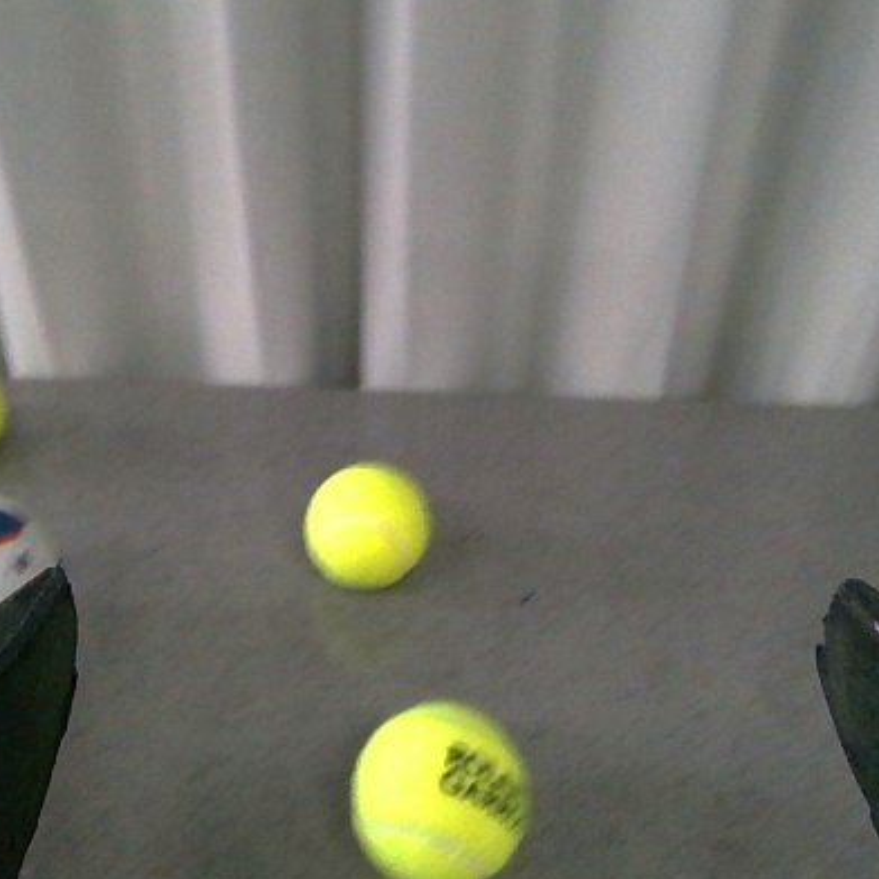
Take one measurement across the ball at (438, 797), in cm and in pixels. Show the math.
Physical size ≈ 6.6 cm
Endpoints: (353, 797), (528, 797)
Apparent size = 528 − 353 = 175 px
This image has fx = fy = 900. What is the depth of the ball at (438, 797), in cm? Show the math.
Depth = focal length × physical size ÷ apparent size = 900 × 6.6 ÷ 175 = 33.9 cm
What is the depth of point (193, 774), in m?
0.40
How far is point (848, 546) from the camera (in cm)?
54.8
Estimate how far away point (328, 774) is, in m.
0.40
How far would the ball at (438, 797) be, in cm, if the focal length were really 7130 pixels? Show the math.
Depth = focal length × physical size ÷ apparent size = 7130 × 6.6 ÷ 175 = 268.9 cm
